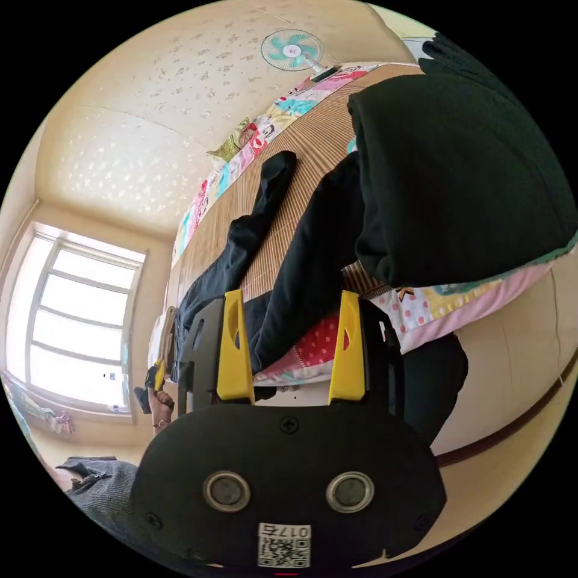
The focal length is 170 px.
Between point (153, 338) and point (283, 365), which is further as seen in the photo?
point (153, 338)

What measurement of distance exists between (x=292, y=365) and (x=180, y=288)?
0.991m

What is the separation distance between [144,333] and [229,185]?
1.705m

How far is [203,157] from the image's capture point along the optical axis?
114.3cm

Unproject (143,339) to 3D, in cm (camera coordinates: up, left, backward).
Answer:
(-47.8, 156.6, -135.3)

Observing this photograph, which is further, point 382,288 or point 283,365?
point 283,365

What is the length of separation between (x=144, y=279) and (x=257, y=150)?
187.6 centimetres

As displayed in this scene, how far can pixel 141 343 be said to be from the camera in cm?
132.8

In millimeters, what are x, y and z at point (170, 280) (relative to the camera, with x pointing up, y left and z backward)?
(127, 1065, -1277)

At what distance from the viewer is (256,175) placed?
2.002 ft

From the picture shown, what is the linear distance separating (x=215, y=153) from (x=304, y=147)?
3.642 ft

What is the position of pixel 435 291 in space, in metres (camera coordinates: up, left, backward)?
(0.005, -0.199, -0.177)

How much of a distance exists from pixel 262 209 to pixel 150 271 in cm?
203.9

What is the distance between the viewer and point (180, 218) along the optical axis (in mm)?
1691

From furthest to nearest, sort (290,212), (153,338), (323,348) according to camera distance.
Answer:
1. (153,338)
2. (290,212)
3. (323,348)

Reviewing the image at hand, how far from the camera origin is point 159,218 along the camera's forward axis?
1.585 m

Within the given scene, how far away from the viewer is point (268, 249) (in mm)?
430

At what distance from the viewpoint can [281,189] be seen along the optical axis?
1.399 ft

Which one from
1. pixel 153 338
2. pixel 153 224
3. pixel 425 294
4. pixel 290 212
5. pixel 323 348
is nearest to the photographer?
pixel 425 294

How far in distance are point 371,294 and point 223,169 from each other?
4.819ft

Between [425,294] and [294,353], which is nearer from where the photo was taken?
[425,294]

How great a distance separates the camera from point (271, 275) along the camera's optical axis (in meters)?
0.399

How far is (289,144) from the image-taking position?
503mm
